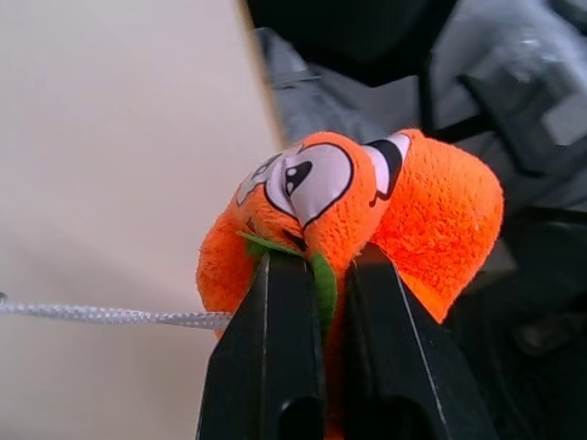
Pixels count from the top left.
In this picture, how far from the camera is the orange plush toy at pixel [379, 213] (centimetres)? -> 9 centimetres
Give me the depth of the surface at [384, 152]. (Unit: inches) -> 4 inches
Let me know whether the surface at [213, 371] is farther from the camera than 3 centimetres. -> yes
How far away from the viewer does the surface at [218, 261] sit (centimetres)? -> 10 centimetres
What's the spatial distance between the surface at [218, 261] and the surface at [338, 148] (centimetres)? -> 4 centimetres
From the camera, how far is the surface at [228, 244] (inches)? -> 4 inches
